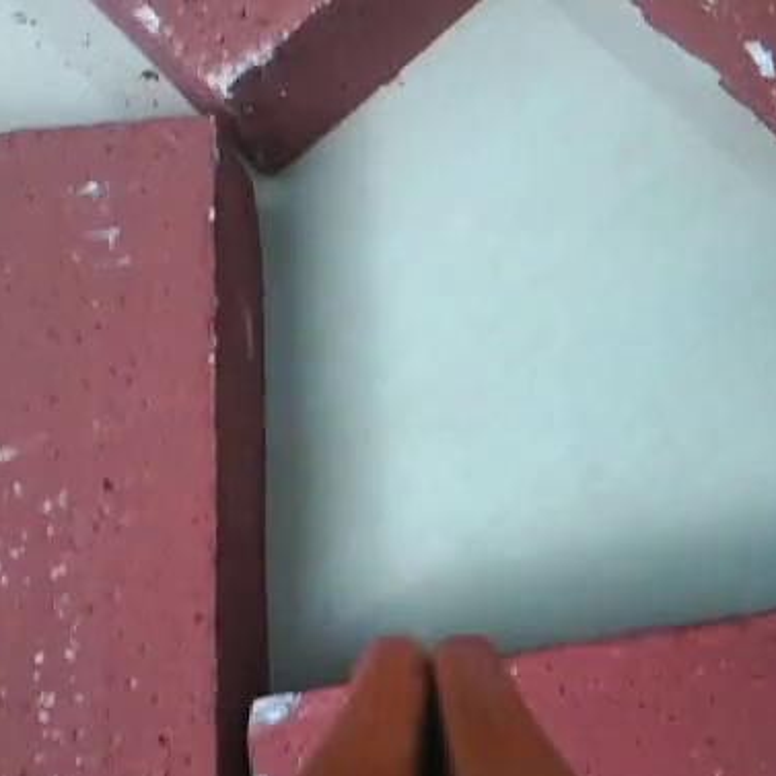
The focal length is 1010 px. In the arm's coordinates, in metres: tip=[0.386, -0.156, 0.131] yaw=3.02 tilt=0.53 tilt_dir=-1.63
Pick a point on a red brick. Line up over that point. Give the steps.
Red brick: at (287, 66)
Going straight down, the gripper lands at: (443, 664)
Gap right in the image ≈ -0.039 m
Gap up in the image ≈ 0.146 m
Image right, in the arm's axes = (cos(yaw), sin(yaw)) = (cos(3.02), sin(3.02)) = (-0.993, 0.121)
Image up, in the arm's axes = (-sin(yaw), cos(yaw)) = (-0.121, -0.993)
Move = gap right × image right + gap up × image up = -0.039 × (-0.993, 0.121) + 0.146 × (-0.121, -0.993) = (0.021, -0.150) m
Goal = tip + move = (0.386, -0.156) + (0.021, -0.150) = (0.407, -0.306) m
Length of the move = √(0.021² + (-0.150)²) = 0.151 m
Lined up already (within 0.02 m)? 0.151 ≥ 0.02, so no
